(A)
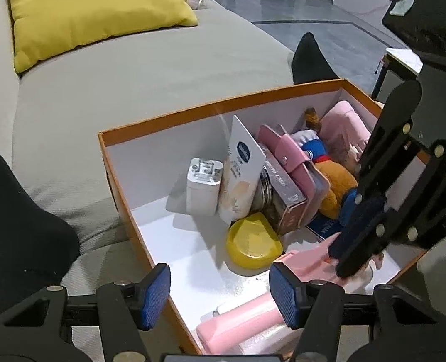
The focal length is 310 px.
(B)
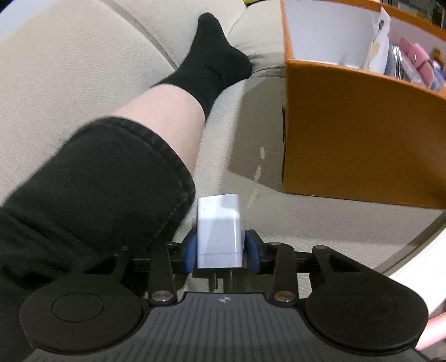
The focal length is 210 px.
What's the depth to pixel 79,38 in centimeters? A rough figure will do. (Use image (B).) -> 16 centimeters
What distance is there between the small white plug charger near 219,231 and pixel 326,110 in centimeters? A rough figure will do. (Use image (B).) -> 10 centimeters
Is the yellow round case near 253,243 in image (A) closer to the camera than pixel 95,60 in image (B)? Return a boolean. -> false
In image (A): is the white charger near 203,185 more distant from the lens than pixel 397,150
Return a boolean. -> true
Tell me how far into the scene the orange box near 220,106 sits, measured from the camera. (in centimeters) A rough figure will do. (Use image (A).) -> 28 centimeters
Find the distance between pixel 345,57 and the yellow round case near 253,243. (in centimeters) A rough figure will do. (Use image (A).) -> 173 centimeters
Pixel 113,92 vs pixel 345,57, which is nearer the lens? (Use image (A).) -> pixel 113,92
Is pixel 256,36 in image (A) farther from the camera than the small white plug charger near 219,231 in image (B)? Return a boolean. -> true
